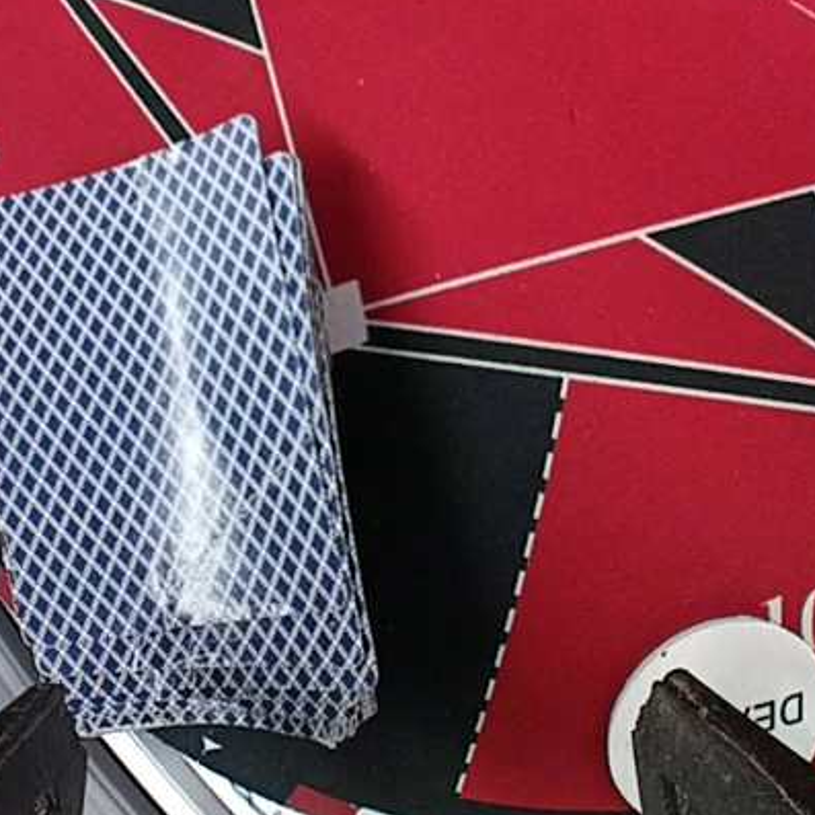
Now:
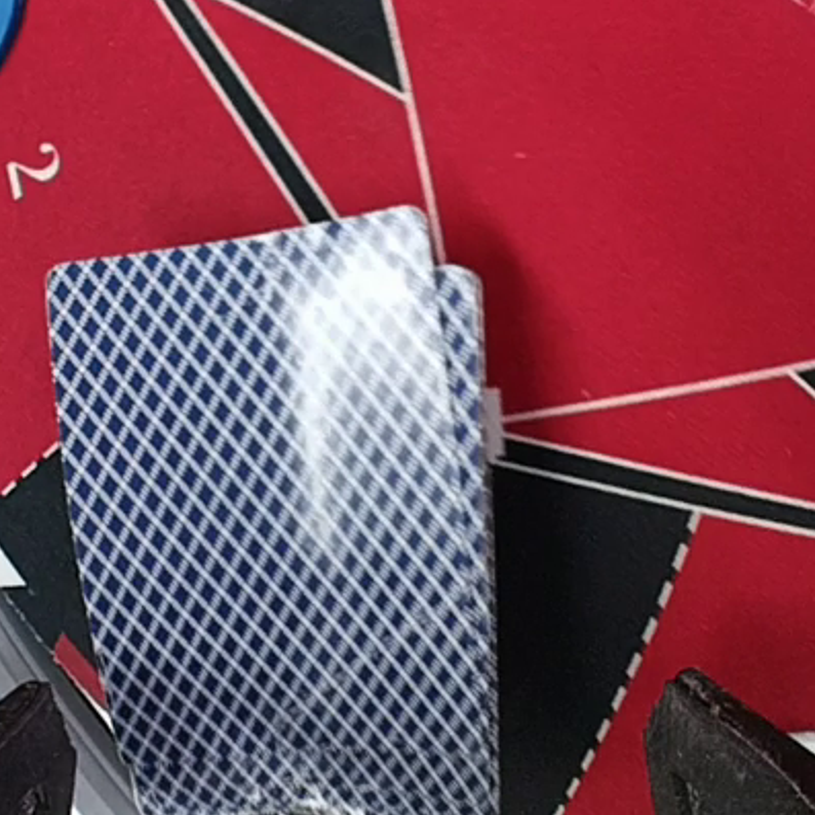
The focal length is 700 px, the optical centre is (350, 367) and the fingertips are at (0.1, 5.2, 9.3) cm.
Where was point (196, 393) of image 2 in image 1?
[83, 294]
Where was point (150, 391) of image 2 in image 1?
[47, 296]
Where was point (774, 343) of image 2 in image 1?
[619, 210]
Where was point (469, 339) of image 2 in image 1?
[291, 207]
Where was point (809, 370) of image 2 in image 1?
[660, 232]
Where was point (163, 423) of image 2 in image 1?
[57, 322]
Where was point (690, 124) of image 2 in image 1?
[512, 34]
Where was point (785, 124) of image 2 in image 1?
[604, 21]
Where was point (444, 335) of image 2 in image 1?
[272, 209]
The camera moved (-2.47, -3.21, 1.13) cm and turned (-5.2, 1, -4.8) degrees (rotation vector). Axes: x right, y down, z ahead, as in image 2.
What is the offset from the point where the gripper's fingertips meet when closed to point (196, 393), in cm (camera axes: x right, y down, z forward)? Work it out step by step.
In image 1: (83, 294)
Lens distortion: small
Without the rotation = (83, 294) rotated by (5.2, -1, 4.8) degrees = (75, 205)
Parallax in y = 205 − 393 = -188 px
Pixels from centre = 205 − 367 = -162 px
Depth = (focal length × move down − pixels from centre × move ahead) / parallax = (700 × (-3.21) − (-162) × 1.13) / (-188) = (-2247 − (-183.06)) / (-188) = -2063.94 / (-188) = 11.0 cm
Right of the camera = (x − centre x) × depth / focal length = (196 − 350) × 11.0 / 700 = -2.4 cm
Down from the camera = (y − centre y) × depth / focal length = (393 − 367) × 11.0 / 700 = 0.4 cm
Offset = (right, down, depth) − fingertips = (-2.4, 0.4, 11.0) − (0.1, 5.2, 9.3) = (-2.5, -4.8, 1.7) cm
Would the fingertips close on that exact spot? no
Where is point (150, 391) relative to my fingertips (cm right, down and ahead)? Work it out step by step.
In image 1: (47, 296)
Lens distortion: large, but it mostly cancels out here
Without the rotation = (47, 296) rotated by (5.2, -1, 4.8) degrees = (38, 204)
Parallax in y = 204 − 391 = -187 px
Pixels from centre = 204 − 367 = -163 px
Depth = (focal length × move down − pixels from centre × move ahead) / parallax = (700 × (-3.21) − (-163) × 1.13) / (-187) = (-2247 − (-184.19)) / (-187) = -2062.81 / (-187) = 11.0 cm
Right of the camera = (x − centre x) × depth / focal length = (150 − 350) × 11.0 / 700 = -3.1 cm
Down from the camera = (y − centre y) × depth / focal length = (391 − 367) × 11.0 / 700 = 0.4 cm
Offset = (right, down, depth) − fingertips = (-3.1, 0.4, 11.0) − (0.1, 5.2, 9.3) = (-3.2, -4.8, 1.7) cm
Would the fingertips close on that exact spot? no
